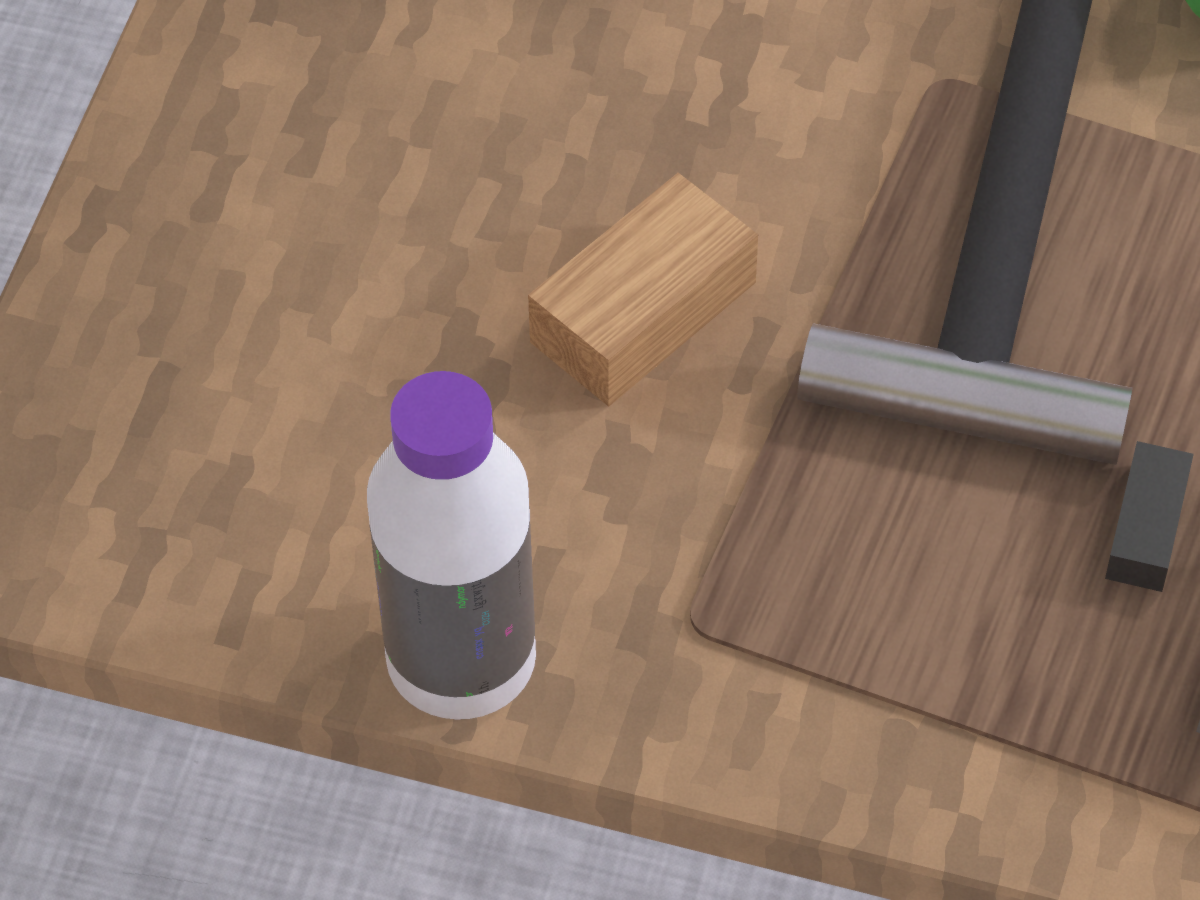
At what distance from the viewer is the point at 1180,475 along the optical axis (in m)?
1.151

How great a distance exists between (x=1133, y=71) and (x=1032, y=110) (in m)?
0.065

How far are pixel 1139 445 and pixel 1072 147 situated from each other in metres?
0.140

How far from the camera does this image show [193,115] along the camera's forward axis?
1.260m

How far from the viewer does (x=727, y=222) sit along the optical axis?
1.196 metres

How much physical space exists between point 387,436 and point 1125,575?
25.4cm

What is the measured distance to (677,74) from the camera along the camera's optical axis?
1269 millimetres

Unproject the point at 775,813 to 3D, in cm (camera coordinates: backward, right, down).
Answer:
(-110.4, 5.6, 11.6)

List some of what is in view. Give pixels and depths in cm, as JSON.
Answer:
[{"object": "block", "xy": [643, 288], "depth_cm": 118.1}]

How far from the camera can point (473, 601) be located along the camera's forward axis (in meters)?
1.062

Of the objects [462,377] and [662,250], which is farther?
[662,250]

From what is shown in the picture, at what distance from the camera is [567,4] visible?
1.288 metres

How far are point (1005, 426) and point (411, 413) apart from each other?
9.41 inches

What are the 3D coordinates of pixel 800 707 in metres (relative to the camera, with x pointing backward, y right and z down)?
(-1.125, 0.065, 0.084)

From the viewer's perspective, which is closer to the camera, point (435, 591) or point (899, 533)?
point (435, 591)

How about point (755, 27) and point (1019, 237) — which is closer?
point (1019, 237)

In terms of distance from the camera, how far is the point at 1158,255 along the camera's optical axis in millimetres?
1219

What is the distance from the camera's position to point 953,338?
1.172 metres
